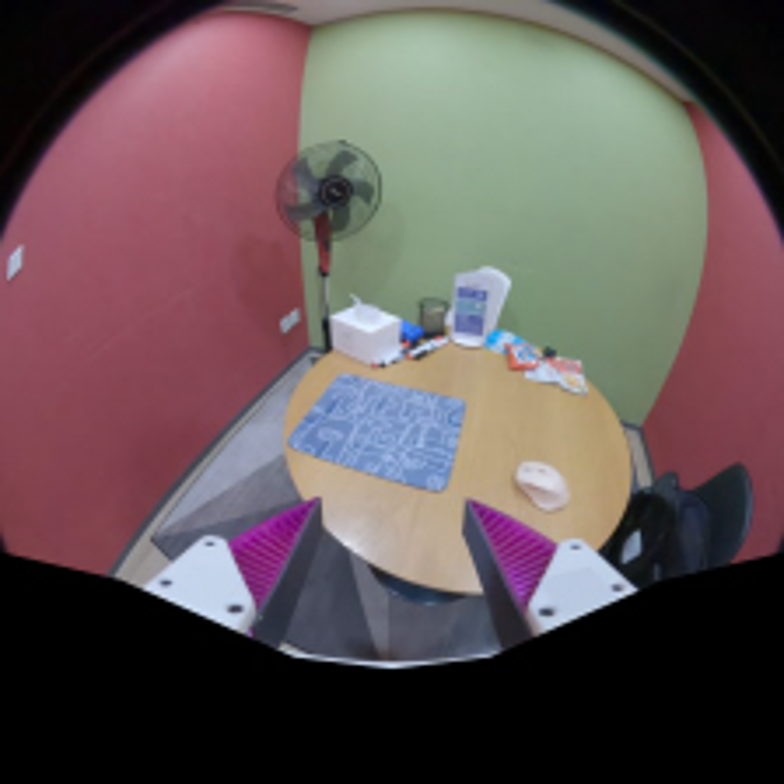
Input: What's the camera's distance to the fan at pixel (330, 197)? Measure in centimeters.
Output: around 98.5 cm
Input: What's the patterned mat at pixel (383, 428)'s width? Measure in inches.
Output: around 11.6 in
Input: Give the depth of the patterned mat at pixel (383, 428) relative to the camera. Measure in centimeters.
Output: around 59.1 cm
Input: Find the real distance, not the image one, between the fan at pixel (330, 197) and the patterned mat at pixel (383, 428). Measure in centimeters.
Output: around 92.8 cm
